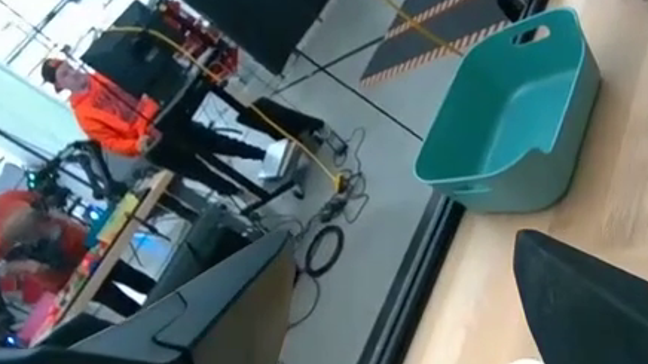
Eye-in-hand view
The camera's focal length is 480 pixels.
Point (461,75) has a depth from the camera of 2 ft.
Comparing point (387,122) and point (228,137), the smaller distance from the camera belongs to point (387,122).
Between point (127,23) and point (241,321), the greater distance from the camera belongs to point (127,23).
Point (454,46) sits 9 ft from the camera.
